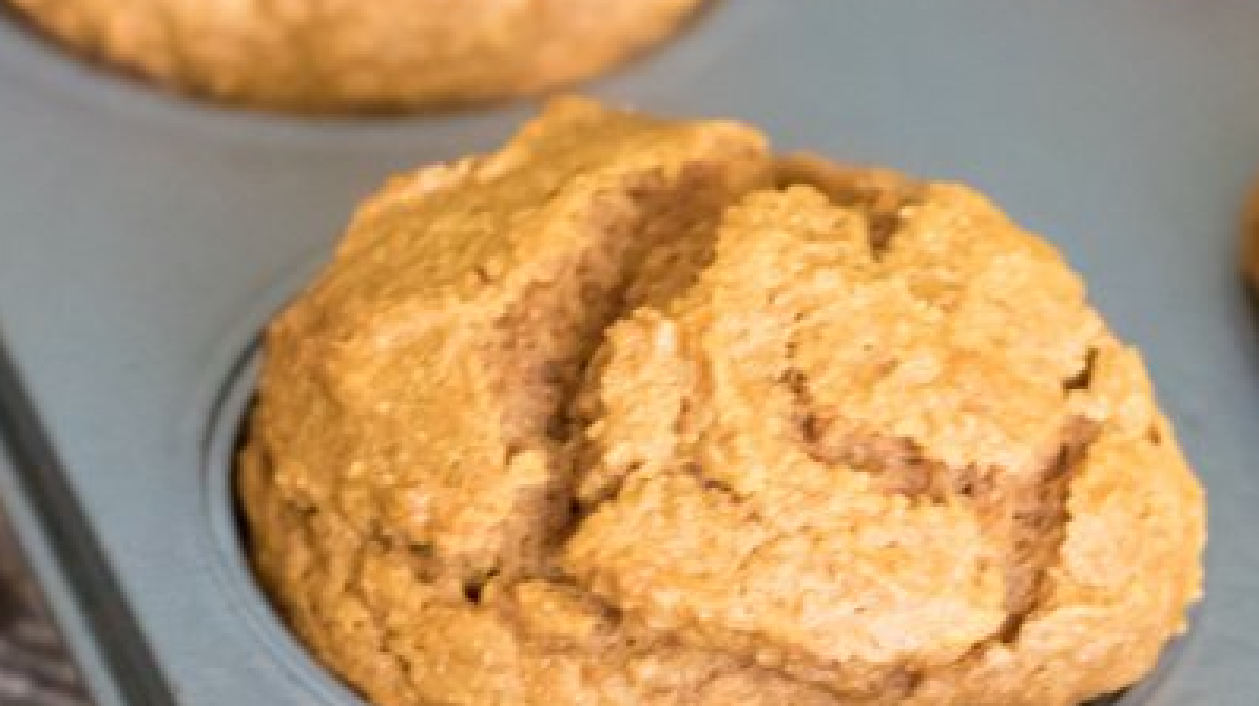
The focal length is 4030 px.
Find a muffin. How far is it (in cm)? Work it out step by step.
Pixel: (713, 473)
Edge pixels: (257, 406), (1197, 539)
Apparent span = √((1197 − 257)² + (539 − 406)²) = 949 px
Actual span ≈ 7.0 cm
Depth = focal length × actual span / apparent span = 4030 × 7.0 / 949 = 29.7 cm
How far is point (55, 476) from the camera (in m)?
0.32
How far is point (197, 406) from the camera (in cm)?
32.1
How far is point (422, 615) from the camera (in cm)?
29.7
